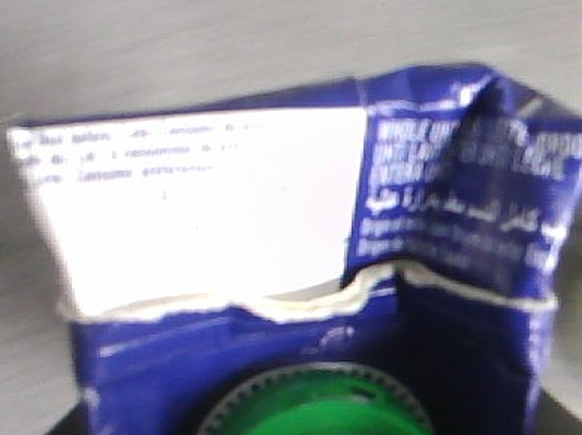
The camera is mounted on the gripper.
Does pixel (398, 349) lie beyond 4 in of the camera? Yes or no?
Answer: no
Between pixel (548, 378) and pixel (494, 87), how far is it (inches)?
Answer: 13.0 in
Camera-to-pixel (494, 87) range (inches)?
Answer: 3.0 in
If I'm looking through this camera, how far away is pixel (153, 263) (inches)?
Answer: 2.8 in
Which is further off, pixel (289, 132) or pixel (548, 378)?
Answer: pixel (548, 378)
